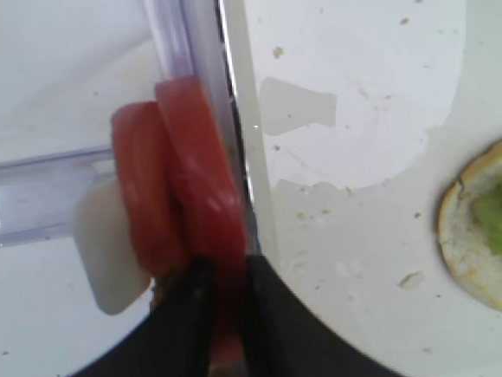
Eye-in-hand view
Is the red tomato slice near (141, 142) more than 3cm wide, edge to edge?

no

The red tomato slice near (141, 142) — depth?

Roughly 0.106m.

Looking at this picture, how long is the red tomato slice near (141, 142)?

0.049m end to end.

